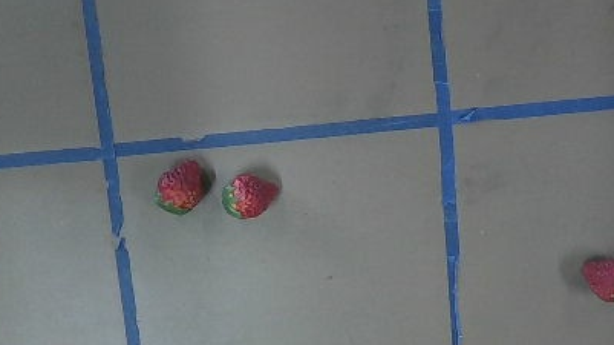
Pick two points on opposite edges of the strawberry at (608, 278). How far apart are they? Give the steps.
Actual size ≈ 3.1 cm
Endpoints: (606, 301), (610, 258)
Size in pixels = sqrt((610 - 606)^2 + (301 - 258)^2) = 43 px
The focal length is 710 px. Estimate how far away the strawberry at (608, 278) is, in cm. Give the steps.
Distance = focal length * actual size / size in pixels = 710 * 3.1 / 43 = 51.2 cm
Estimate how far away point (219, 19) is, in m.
0.502
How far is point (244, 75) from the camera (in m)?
0.507
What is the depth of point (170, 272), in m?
0.526
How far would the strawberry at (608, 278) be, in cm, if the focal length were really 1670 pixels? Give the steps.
Distance = focal length * actual size / size in pixels = 1670 * 3.1 / 43 = 120.4 cm
